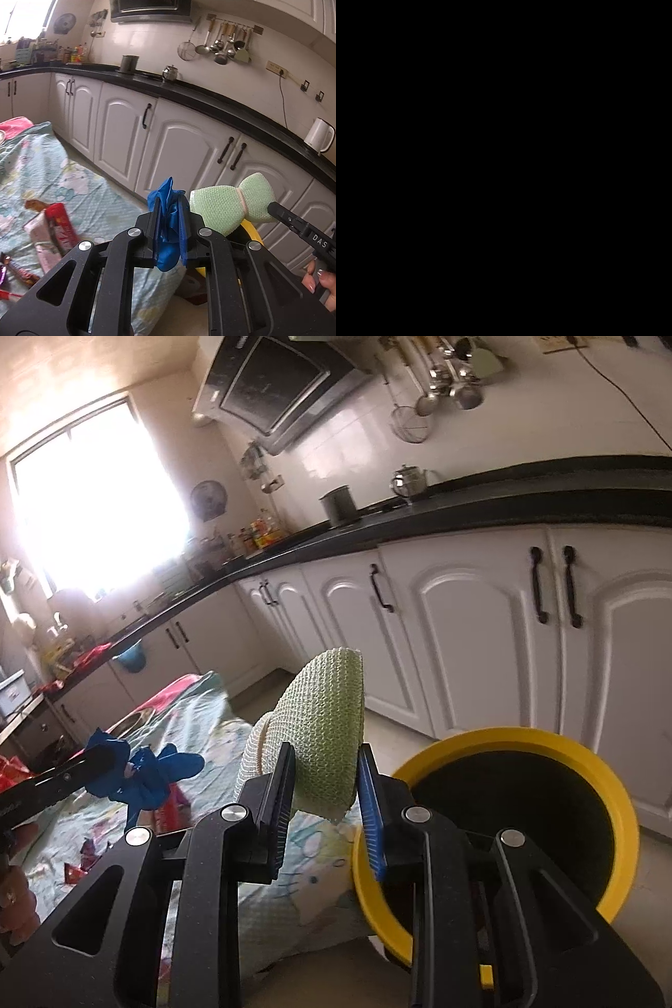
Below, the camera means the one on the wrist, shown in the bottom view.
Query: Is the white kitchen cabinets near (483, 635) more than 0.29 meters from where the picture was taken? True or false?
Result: true
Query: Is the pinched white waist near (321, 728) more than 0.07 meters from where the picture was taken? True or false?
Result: true
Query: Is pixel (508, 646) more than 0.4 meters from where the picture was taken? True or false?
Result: true
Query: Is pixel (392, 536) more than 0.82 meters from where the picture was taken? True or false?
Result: false
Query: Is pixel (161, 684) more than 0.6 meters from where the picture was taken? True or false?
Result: true
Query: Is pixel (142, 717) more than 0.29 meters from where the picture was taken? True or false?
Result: true
